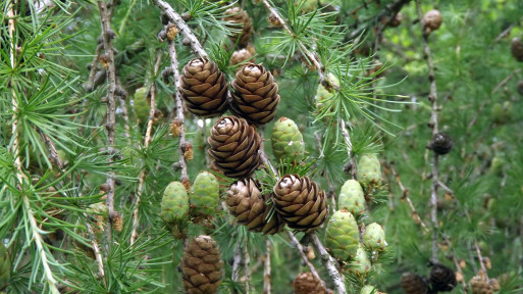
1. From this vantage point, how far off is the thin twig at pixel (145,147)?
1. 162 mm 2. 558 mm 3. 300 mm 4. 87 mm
2
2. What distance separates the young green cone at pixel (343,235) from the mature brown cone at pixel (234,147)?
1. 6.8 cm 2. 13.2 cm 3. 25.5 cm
1
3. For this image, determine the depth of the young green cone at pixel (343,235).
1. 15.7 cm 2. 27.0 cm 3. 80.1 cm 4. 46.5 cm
4
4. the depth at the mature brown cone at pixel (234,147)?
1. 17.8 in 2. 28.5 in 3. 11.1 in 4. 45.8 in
1
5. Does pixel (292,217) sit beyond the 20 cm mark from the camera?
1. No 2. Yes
2
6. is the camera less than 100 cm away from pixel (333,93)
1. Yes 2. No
1
